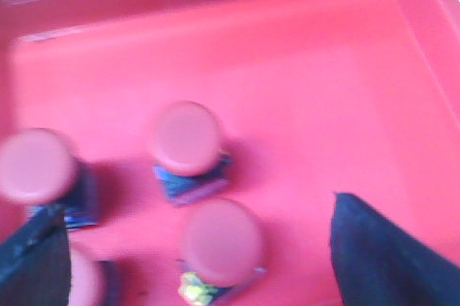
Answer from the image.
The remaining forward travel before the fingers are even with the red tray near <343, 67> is 228 millimetres.
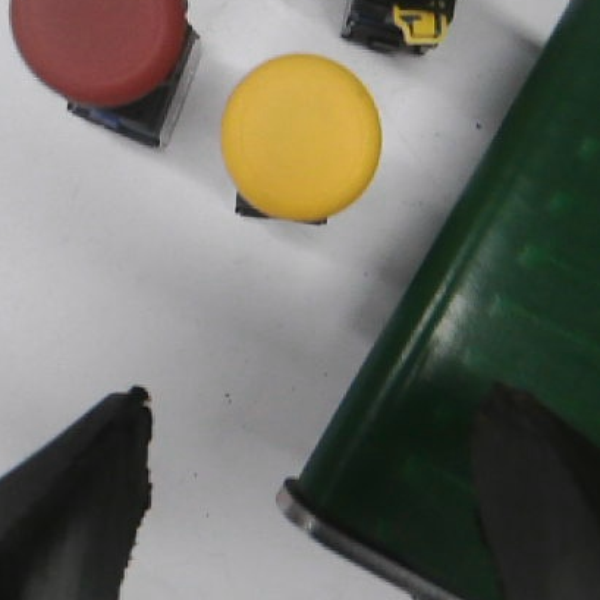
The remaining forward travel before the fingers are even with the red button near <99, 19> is 76 millimetres.
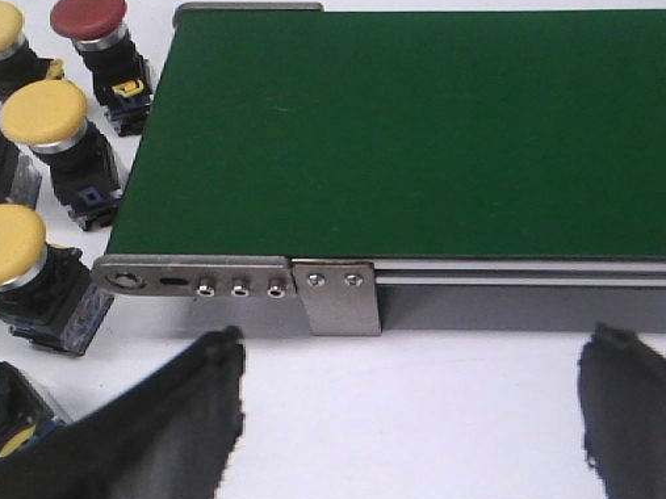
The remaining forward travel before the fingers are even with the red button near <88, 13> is 257 millimetres.
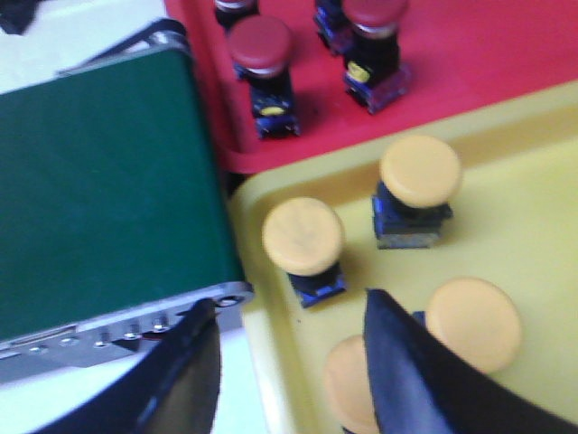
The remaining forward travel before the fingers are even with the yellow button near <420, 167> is 110 millimetres.
